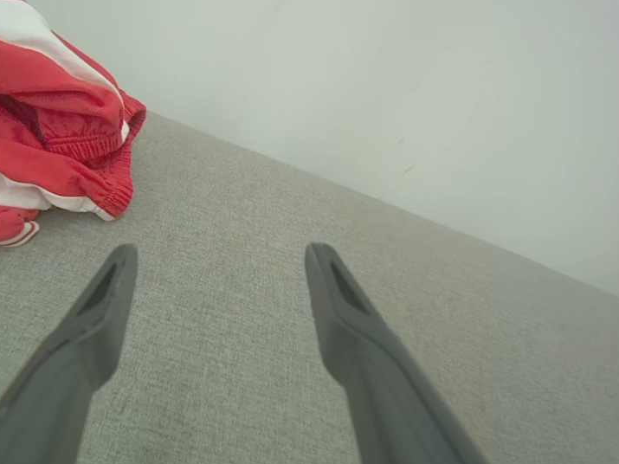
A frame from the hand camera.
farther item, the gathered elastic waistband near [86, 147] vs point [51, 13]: Point [51, 13]
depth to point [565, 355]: 39 cm
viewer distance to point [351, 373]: 8 cm
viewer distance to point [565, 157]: 68 cm
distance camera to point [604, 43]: 60 cm
